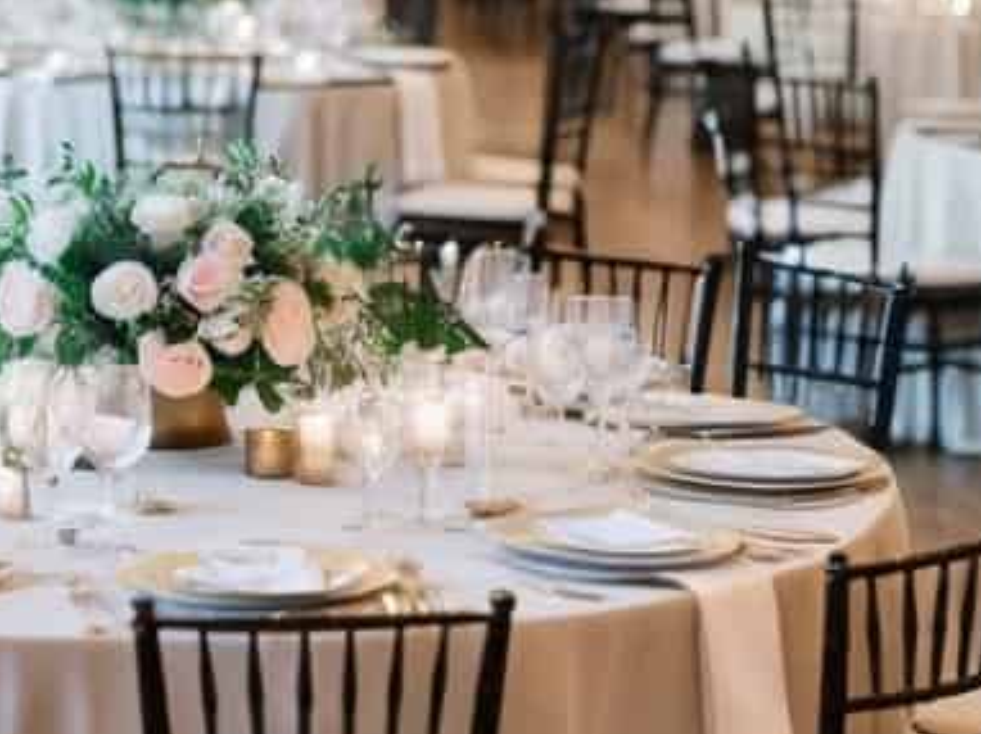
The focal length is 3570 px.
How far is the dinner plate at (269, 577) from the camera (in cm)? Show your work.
Opposite edges: (129, 591), (406, 574)
Actual size ≈ 31.8 cm
Size in pixels = √((406 - 129)² + (591 - 574)²) = 278 px
Distance = focal length · actual size / size in pixels = 3570 · 31.8 / 278 = 408.4 cm
